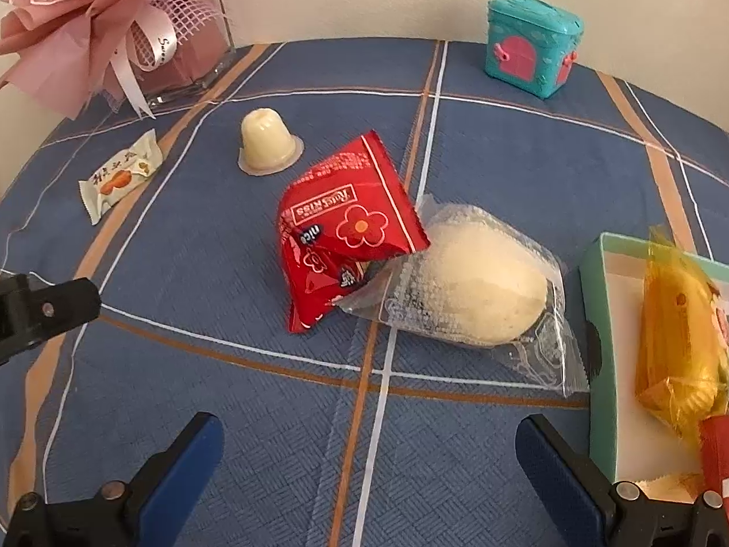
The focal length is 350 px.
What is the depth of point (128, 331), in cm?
17.7
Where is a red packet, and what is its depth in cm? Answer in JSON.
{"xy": [346, 231], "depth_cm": 13.4}
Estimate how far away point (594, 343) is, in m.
0.14
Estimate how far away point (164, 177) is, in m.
0.24
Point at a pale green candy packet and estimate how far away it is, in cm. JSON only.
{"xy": [120, 174], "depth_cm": 22.5}
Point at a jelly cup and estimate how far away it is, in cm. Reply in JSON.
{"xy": [267, 141], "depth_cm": 20.9}
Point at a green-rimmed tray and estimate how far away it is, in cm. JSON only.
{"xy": [600, 343], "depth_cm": 13.6}
